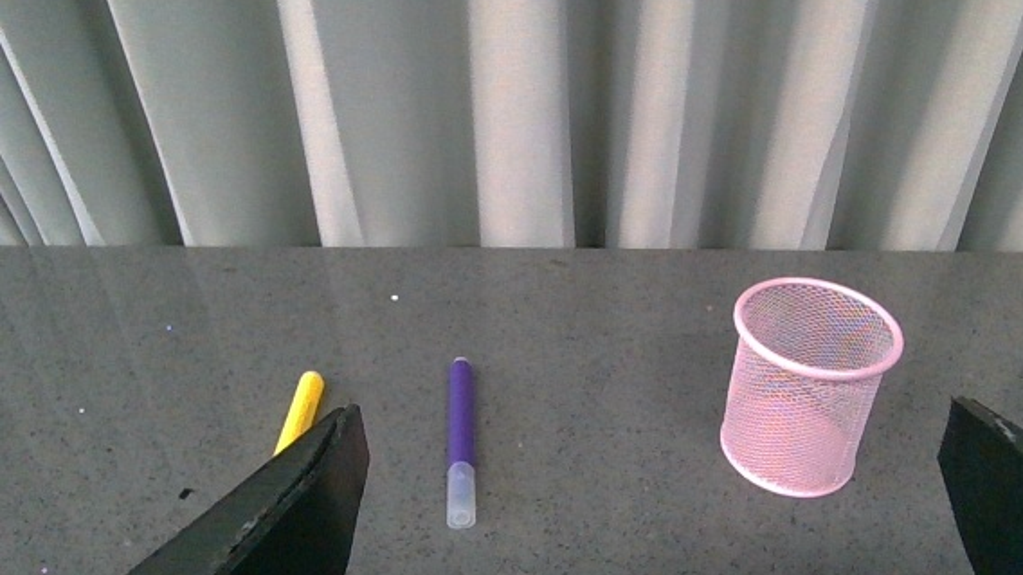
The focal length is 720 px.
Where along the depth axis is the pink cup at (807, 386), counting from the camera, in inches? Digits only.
14.4

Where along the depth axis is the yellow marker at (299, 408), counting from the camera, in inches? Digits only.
17.8

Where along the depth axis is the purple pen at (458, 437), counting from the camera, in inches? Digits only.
17.2

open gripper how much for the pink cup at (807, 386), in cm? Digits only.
7.5

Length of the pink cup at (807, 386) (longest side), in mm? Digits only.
125

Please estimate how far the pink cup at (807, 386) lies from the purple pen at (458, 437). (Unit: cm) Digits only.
20.6

